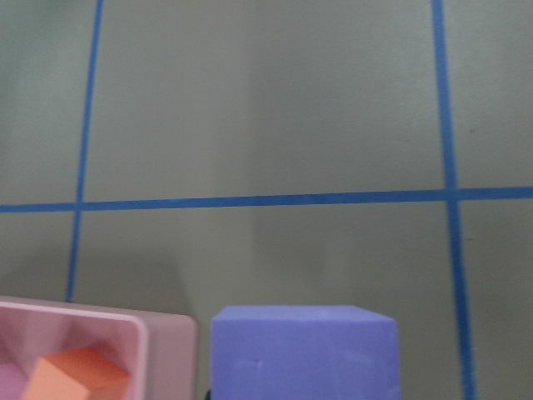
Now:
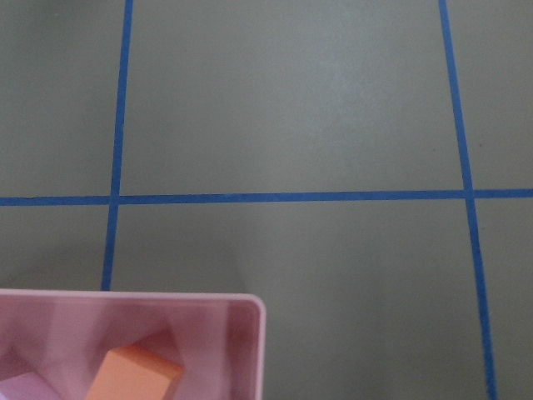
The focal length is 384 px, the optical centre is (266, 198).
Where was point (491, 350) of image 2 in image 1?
out of view
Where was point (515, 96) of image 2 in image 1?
out of view
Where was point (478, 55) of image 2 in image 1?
out of view
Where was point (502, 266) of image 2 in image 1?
out of view
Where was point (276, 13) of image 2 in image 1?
out of view
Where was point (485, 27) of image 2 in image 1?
out of view
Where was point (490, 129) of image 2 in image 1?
out of view
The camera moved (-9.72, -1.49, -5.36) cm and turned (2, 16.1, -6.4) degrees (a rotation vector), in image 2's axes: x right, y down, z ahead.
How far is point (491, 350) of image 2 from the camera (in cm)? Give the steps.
Same point in image 1: out of view, so can't triangulate
Depth by eye ≈ 40.3 cm
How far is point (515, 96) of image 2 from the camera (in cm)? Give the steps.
Same point in image 1: out of view, so can't triangulate
Depth by eye ≈ 46.7 cm
